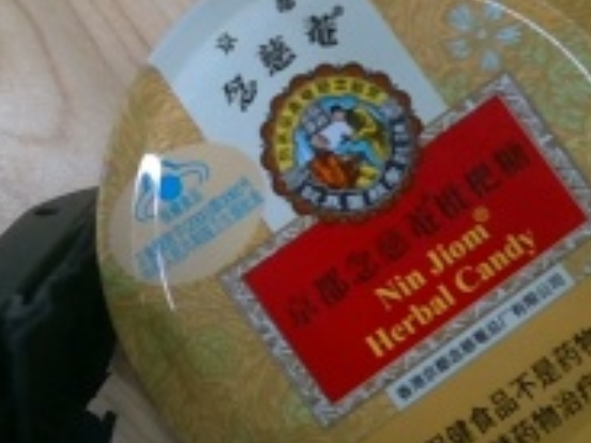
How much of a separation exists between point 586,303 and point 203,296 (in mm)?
42

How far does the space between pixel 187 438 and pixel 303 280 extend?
19 mm

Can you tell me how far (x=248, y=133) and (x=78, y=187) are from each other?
4.3cm

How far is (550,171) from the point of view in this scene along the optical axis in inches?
2.75

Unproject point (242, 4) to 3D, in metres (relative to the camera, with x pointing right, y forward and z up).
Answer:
(-0.006, 0.072, 0.023)

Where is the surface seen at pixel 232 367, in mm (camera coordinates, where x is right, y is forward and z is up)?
(-6, 70, -14)

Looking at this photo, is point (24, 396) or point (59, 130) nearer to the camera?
point (24, 396)

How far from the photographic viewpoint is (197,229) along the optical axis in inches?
2.81

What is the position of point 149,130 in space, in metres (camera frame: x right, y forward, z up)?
(-0.015, 0.072, 0.010)

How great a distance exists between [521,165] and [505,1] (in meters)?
0.017

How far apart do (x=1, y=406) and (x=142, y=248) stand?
0.019 meters

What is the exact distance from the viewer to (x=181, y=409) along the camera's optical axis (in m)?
0.070

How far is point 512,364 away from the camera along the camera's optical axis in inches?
2.84

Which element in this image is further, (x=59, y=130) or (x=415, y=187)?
(x=59, y=130)

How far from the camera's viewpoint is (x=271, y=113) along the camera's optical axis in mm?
71

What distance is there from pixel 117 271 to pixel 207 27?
0.027 m

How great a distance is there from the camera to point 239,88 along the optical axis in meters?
0.072

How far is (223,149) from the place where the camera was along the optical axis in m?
0.071

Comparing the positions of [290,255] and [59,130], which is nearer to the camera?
[290,255]

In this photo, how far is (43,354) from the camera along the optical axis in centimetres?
6.8

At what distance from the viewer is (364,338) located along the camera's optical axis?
70 millimetres
